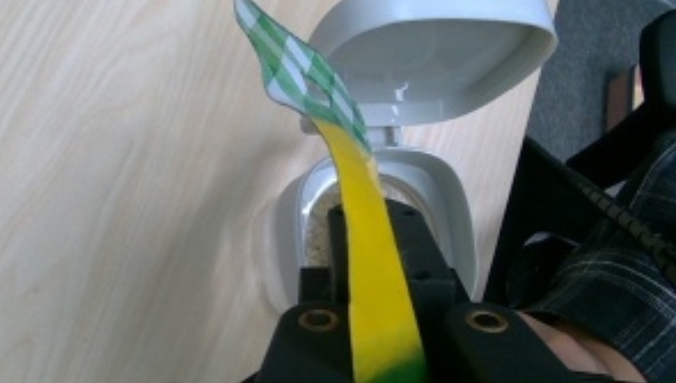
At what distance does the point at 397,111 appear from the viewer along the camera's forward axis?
0.199 metres

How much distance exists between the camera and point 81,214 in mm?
259

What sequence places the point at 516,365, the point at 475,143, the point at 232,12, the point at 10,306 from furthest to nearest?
the point at 475,143, the point at 232,12, the point at 10,306, the point at 516,365

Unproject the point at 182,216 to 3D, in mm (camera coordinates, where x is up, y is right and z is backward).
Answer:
(-14, -86, -273)

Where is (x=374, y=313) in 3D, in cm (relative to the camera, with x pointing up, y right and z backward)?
(-1.9, 0.6, -7.6)

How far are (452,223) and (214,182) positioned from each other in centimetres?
13.9

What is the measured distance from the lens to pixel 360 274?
8.2 centimetres

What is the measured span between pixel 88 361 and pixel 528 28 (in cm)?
24.7

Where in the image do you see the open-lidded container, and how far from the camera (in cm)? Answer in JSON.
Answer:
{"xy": [454, 219], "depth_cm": 21.1}

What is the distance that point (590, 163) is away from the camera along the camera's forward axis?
550 mm

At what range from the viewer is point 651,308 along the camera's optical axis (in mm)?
260

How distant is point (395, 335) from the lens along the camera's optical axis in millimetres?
73

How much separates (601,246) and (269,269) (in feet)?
0.653

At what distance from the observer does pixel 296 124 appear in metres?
0.302

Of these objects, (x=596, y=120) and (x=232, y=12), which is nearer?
(x=232, y=12)

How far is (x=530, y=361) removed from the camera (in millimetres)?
63

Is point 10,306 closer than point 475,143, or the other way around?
point 10,306

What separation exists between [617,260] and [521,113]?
0.118 meters
